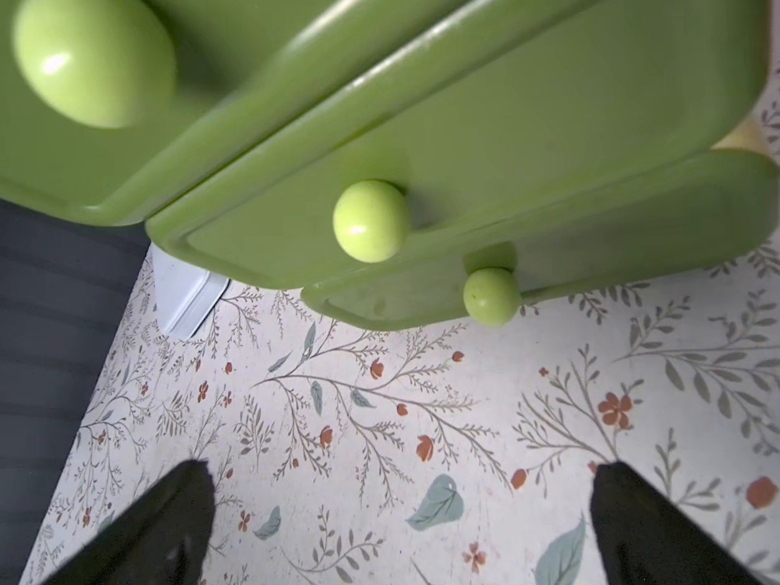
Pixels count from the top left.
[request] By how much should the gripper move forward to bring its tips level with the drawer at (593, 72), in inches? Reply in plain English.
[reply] Moving straight along its axis, the tool tip reaches the level of the drawer at (593, 72) after 1.2 inches.
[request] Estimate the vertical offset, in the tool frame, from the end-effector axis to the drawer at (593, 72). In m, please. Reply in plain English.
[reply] The up/down offset of the drawer at (593, 72) from the tool axis, in the gripper's own frame, is 0.078 meters up.
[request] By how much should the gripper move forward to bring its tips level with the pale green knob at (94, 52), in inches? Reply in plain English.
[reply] Moving straight along its axis, the tool tip reaches the level of the pale green knob at (94, 52) after 0.5 inches.
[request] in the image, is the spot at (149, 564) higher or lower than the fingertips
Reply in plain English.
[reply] In the image, the spot at (149, 564) appears lower than the fingertips.
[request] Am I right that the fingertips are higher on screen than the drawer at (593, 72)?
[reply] No.
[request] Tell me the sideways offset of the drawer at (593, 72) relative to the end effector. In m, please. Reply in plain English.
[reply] The sideways correction needed to align the end effector with the drawer at (593, 72) is 0.038 meters right.
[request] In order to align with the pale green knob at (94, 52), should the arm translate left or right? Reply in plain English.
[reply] The pale green knob at (94, 52) is positioned to the gripper's left.
